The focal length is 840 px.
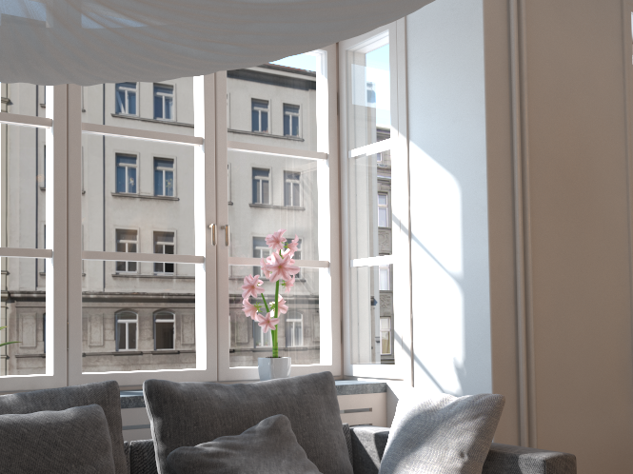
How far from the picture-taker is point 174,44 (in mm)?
1184

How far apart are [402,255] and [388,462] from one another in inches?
44.6

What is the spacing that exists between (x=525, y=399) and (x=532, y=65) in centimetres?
138

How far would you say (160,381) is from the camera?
2915 mm

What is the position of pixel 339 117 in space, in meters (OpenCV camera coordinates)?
(0.11, -0.59, 4.24)

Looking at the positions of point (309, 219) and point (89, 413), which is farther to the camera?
point (309, 219)

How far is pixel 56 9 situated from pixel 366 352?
99.2 ft

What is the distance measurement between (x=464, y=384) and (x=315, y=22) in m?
2.53

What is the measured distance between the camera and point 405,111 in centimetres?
382

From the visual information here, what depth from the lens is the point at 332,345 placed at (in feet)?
13.3

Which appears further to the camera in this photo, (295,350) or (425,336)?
(295,350)

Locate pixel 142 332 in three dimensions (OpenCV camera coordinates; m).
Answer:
(-10.88, 5.97, 51.72)

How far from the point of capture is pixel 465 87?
354 cm

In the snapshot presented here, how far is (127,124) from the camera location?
53.1 metres

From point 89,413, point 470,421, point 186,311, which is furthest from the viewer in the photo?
point 186,311

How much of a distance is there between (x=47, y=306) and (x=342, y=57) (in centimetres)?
3182

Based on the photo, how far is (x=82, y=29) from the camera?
1115mm

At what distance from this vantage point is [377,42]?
3121 cm

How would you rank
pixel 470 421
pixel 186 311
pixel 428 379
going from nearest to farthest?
pixel 470 421 < pixel 428 379 < pixel 186 311

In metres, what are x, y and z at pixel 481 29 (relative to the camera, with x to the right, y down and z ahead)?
(0.65, -0.82, 3.49)

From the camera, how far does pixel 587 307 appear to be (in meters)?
3.70

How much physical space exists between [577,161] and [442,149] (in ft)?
1.98

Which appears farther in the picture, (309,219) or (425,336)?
(309,219)
